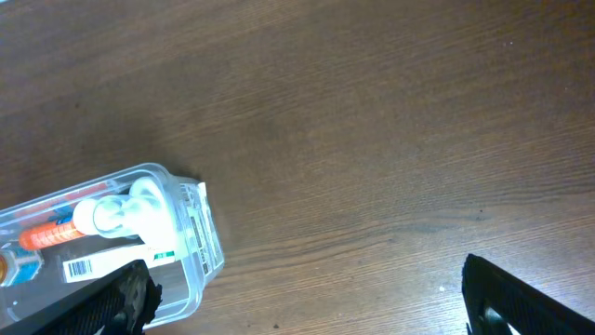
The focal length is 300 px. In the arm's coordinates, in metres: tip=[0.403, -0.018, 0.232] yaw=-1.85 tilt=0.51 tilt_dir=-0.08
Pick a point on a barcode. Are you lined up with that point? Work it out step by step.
Barcode: at (79, 268)
Spot straight below the gripper: (319, 213)
Gap right in the image ≈ -0.241 m
Gap up in the image ≈ -0.055 m
Image right, in the arm's axes = (cos(yaw), sin(yaw)) = (cos(-1.85), sin(-1.85)) = (-0.276, -0.961)
Image up, in the arm's axes = (-sin(yaw), cos(yaw)) = (0.961, -0.276)
Move = gap right × image right + gap up × image up = -0.241 × (-0.276, -0.961) + (-0.055) × (0.961, -0.276) = (0.014, 0.247) m
Goal = tip + move = (0.403, -0.018) + (0.014, 0.247) = (0.417, 0.229) m
Length of the move = √(0.014² + 0.247²) = 0.247 m
Lined up (within 0.02 m)? 0.247 ≥ 0.02, so no
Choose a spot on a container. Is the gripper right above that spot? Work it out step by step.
Container: at (192, 247)
Spot straight below the gripper: (319, 213)
Gap right in the image ≈ -0.106 m
Gap up in the image ≈ -0.024 m
Image right, in the arm's axes = (cos(yaw), sin(yaw)) = (cos(-1.85), sin(-1.85)) = (-0.276, -0.961)
Image up, in the arm's axes = (-sin(yaw), cos(yaw)) = (0.961, -0.276)
Move = gap right × image right + gap up × image up = -0.106 × (-0.276, -0.961) + (-0.024) × (0.961, -0.276) = (0.006, 0.108) m
Goal = tip + move = (0.403, -0.018) + (0.006, 0.108) = (0.409, 0.090) m
Length of the move = √(0.006² + 0.108²) = 0.108 m
Lined up (within 0.02 m)? 0.108 ≥ 0.02, so no
